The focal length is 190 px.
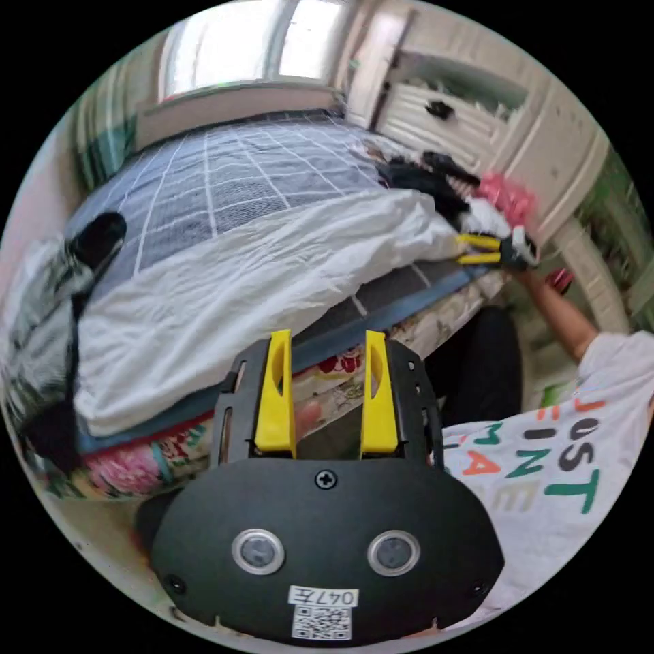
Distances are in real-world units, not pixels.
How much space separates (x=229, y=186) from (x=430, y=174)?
2.310ft

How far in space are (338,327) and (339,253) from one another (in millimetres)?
135

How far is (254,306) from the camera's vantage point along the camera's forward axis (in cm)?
25.5

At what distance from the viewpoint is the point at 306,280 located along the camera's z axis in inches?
10.70

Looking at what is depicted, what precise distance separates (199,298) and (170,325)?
6.1cm

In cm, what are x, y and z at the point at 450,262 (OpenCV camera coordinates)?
(30.2, -17.2, 40.5)

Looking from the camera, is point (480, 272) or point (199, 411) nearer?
point (199, 411)

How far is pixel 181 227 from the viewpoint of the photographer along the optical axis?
311 millimetres

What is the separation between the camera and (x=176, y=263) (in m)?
0.271

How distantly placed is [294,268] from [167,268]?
9.44 inches

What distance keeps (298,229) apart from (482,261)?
1.741ft

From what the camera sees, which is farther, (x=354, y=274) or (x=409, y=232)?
(x=409, y=232)

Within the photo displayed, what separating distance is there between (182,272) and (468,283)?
0.606 meters

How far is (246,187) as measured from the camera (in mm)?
412

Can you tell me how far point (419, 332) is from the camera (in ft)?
1.006

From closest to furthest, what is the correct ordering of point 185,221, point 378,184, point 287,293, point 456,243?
point 287,293 → point 185,221 → point 456,243 → point 378,184

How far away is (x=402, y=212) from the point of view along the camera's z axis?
1.302 feet

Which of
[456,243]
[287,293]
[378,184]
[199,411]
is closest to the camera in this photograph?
[199,411]

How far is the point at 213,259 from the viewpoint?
28.8 centimetres

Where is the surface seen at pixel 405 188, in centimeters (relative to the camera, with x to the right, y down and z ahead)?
(23.0, -43.4, 45.9)

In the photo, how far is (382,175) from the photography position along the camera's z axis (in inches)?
20.46

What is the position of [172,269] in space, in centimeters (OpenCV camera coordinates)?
(-28.1, -11.2, 26.4)
